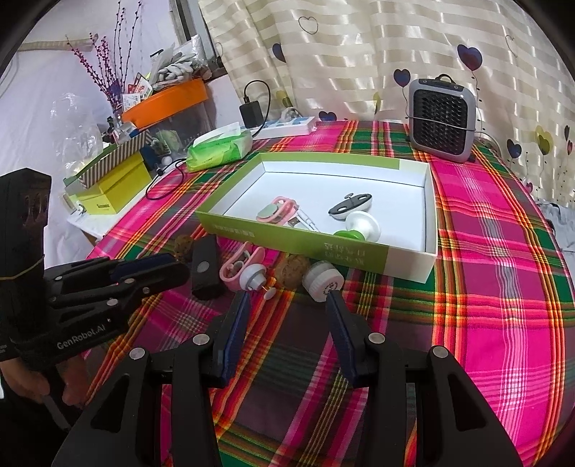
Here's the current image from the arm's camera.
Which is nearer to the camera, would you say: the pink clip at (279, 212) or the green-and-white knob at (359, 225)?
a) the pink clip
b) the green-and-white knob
b

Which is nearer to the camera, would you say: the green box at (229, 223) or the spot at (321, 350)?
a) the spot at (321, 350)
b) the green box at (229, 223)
a

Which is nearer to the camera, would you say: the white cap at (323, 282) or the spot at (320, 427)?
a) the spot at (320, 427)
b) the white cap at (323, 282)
a

